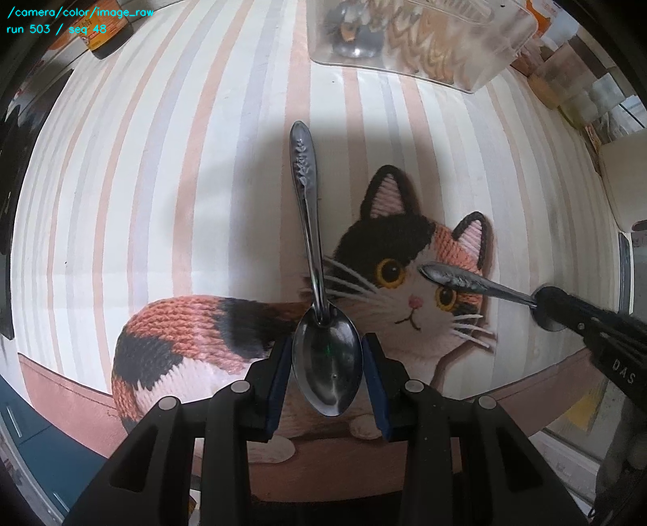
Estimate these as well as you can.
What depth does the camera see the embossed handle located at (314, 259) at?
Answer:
0.119 metres
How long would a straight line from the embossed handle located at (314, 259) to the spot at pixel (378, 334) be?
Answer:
0.053 metres
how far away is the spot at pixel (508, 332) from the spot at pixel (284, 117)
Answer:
0.207 metres
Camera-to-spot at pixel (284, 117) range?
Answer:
0.128 metres
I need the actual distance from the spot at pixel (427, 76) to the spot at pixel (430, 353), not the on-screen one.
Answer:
0.200 metres
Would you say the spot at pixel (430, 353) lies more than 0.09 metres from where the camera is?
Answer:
yes
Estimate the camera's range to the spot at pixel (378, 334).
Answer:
0.128 metres
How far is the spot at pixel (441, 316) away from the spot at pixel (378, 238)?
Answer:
0.058 metres
